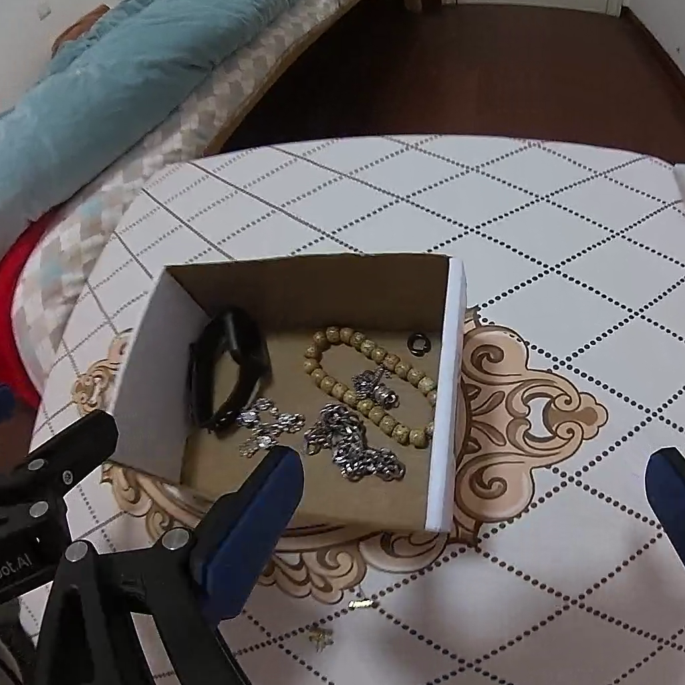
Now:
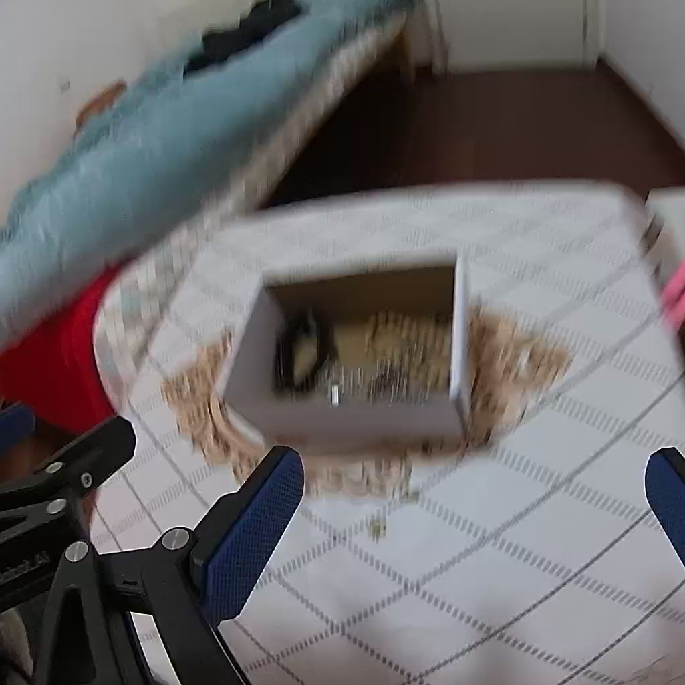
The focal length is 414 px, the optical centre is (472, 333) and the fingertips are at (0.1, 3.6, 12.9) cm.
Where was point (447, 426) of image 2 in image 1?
[419, 510]
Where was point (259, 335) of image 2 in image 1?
[161, 345]
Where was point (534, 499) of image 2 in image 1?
[532, 624]
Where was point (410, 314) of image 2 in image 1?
[377, 322]
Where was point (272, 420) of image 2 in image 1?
[179, 472]
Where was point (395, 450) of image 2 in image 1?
[344, 538]
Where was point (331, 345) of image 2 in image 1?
[262, 364]
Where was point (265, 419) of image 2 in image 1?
[169, 469]
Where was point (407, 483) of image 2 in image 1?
[360, 584]
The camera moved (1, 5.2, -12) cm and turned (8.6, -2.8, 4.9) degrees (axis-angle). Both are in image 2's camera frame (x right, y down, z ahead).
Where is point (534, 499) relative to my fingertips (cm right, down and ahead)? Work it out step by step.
Match in image 1: (532, 624)
Lens distortion: too large to triangulate
Estimated depth ≈ 26.5 cm
Right of the camera ≈ 4.2 cm
Down from the camera ≈ 11.4 cm
Offset = (right, down, depth) − fingertips = (4.2, 11.4, 26.5) − (0.1, 3.6, 12.9) = (4.1, 7.8, 13.6) cm
If I closed now, would that point be between the fingertips? no
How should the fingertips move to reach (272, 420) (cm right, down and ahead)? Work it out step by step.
Match in image 1: (179, 472)
Lens distortion: too large to triangulate
Estimated depth ≈ 27.9 cm
Right of the camera ≈ -15.0 cm
Down from the camera ≈ 6.6 cm
Offset = (right, down, depth) − fingertips = (-15.0, 6.6, 27.9) − (0.1, 3.6, 12.9) = (-15.1, 3.0, 15.0) cm
If I closed now, would that point be between the fingertips? no
